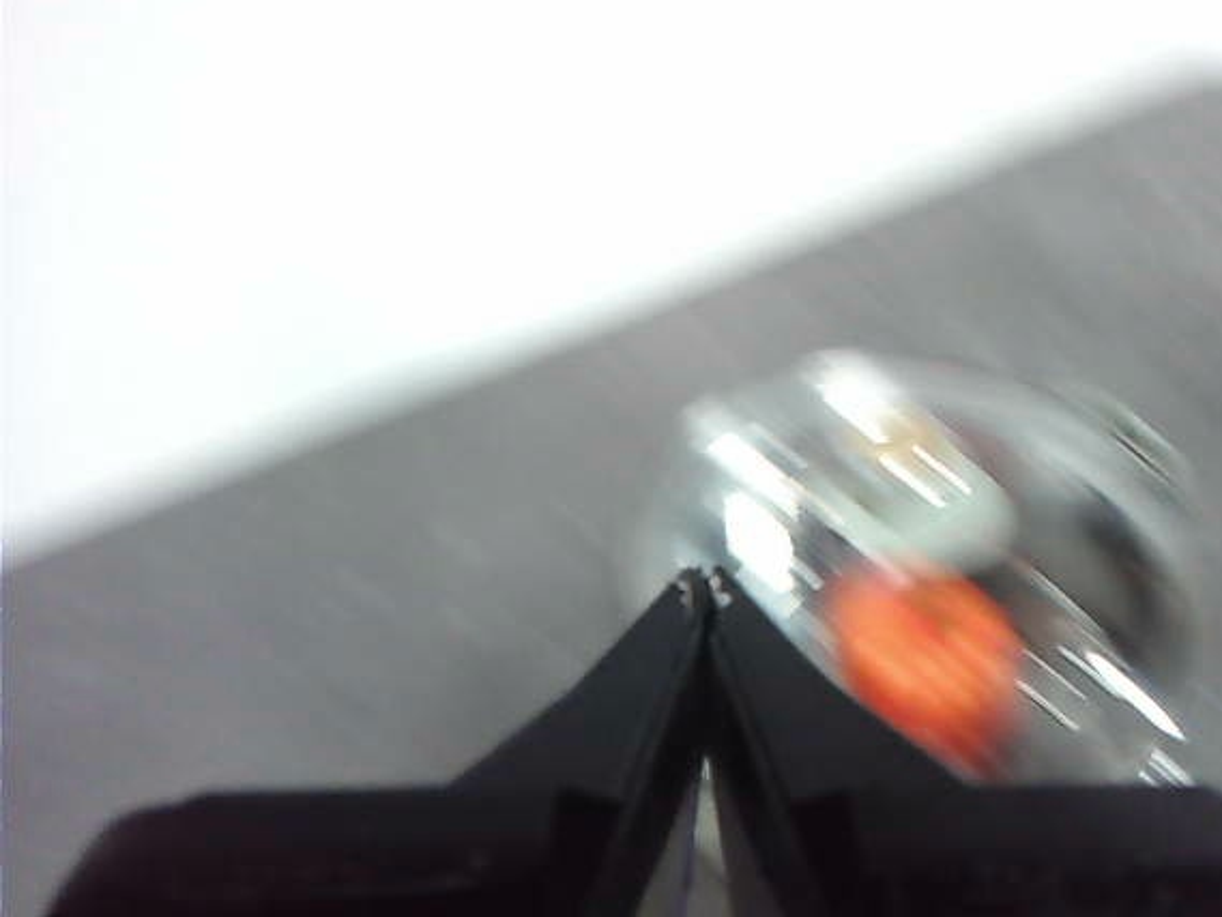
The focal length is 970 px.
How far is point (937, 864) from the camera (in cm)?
5.2
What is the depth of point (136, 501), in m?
0.764
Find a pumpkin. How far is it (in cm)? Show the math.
Pixel: (926, 656)
Endpoints: (838, 578), (1012, 717)
Apparent size = √((1012 - 838)² + (717 - 578)²) = 223 px
True size ≈ 10.1 cm
Depth = focal length · true size / apparent size = 970 · 10.1 / 223 = 43.9 cm
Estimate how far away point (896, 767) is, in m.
0.081
